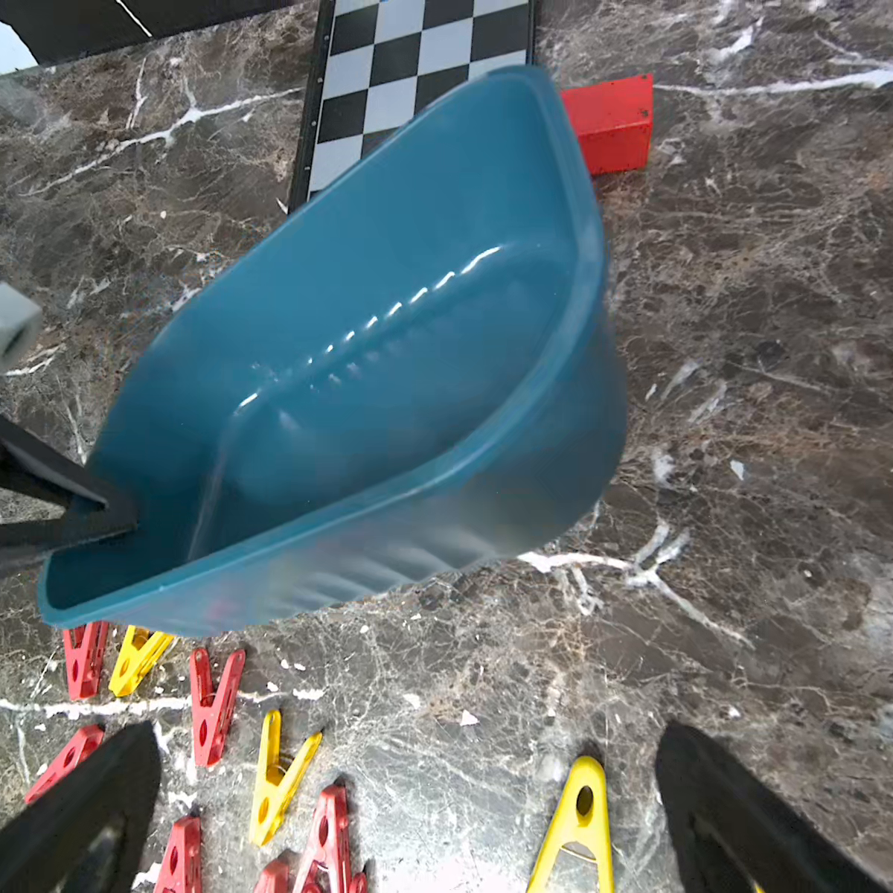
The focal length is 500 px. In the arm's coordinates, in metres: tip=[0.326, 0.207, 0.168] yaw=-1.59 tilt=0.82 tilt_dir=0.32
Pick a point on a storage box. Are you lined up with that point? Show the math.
Storage box: at (394, 370)
Where the gripper would land if it went straight down: (516, 673)
Error right in the picture: about -0.045 m
Error up in the picture: about 0.129 m
Picture right, in the arm's axes = (cos(yaw), sin(yaw)) = (cos(-1.59), sin(-1.59)) = (-0.019, -1.000)
Picture up, in the arm's axes = (-sin(yaw), cos(yaw)) = (1.000, -0.019)
Move = error right * picture right + error up * picture up = -0.045 * (-0.019, -1.000) + 0.129 * (1.000, -0.019) = (0.130, 0.043) m
Target = tip + move = (0.326, 0.207) + (0.130, 0.043) = (0.456, 0.250) m
Distance to move = sqrt(0.130^2 + 0.043^2) = 0.137 m
Lined up (within 0.02 m)? 0.137 >= 0.02, so no
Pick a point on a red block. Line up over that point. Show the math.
Red block: at (613, 123)
Where the gripper would land if it went straight down: (516, 673)
Error right in the picture: about 0.067 m
Error up in the picture: about 0.247 m
Picture right, in the arm's axes = (cos(yaw), sin(yaw)) = (cos(-1.59), sin(-1.59)) = (-0.019, -1.000)
Picture up, in the arm's axes = (-sin(yaw), cos(yaw)) = (1.000, -0.019)
Move = error right * picture right + error up * picture up = 0.067 * (-0.019, -1.000) + 0.247 * (1.000, -0.019) = (0.246, -0.072) m
Target = tip + move = (0.326, 0.207) + (0.246, -0.072) = (0.572, 0.135) m
Distance to move = sqrt(0.246^2 + (-0.072)^2) = 0.256 m
Already lined up (within 0.02 m)? 0.256 >= 0.02, so no
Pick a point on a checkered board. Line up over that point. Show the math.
Checkered board: at (394, 70)
Where the gripper would land if it went straight down: (516, 673)
Error right in the picture: about -0.051 m
Error up in the picture: about 0.323 m
Picture right, in the arm's axes = (cos(yaw), sin(yaw)) = (cos(-1.59), sin(-1.59)) = (-0.019, -1.000)
Picture up, in the arm's axes = (-sin(yaw), cos(yaw)) = (1.000, -0.019)
Move = error right * picture right + error up * picture up = -0.051 * (-0.019, -1.000) + 0.323 * (1.000, -0.019) = (0.324, 0.045) m
Target = tip + move = (0.326, 0.207) + (0.324, 0.045) = (0.650, 0.252) m
Distance to move = sqrt(0.324^2 + 0.045^2) = 0.327 m
Already lined up (within 0.02 m)? 0.327 >= 0.02, so no
